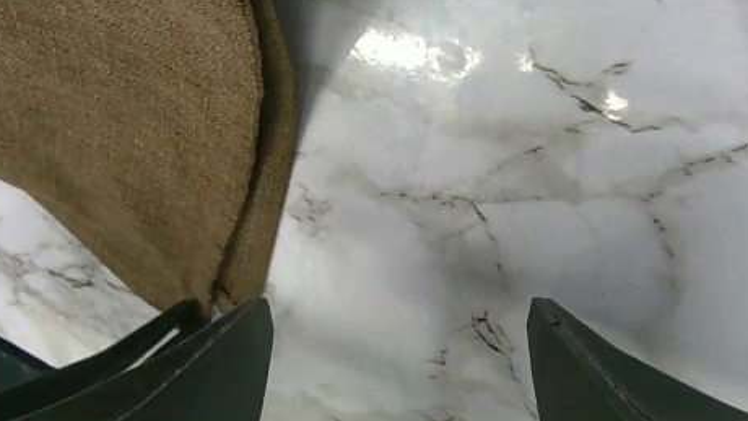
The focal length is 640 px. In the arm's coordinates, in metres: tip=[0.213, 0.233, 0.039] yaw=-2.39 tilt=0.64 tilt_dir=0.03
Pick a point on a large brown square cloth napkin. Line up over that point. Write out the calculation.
Large brown square cloth napkin: pixel (91, 52)
Going straight down, the gripper lands at: (448, 267)
Offset right in the image: about -0.101 m
Offset up in the image: about 0.050 m
Image right, in the arm's axes = (cos(yaw), sin(yaw)) = (cos(-2.39), sin(-2.39)) = (-0.731, -0.683)
Image up, in the arm's axes = (-sin(yaw), cos(yaw)) = (0.683, -0.731)
Move = offset right * image right + offset up * image up = -0.101 * (-0.731, -0.683) + 0.050 * (0.683, -0.731) = (0.108, 0.032) m
Goal = tip + move = (0.213, 0.233) + (0.108, 0.032) = (0.321, 0.265) m
Distance to move = sqrt(0.108^2 + 0.032^2) = 0.113 m
Lined up before moving (within 0.02 m)? 0.113 >= 0.02, so no
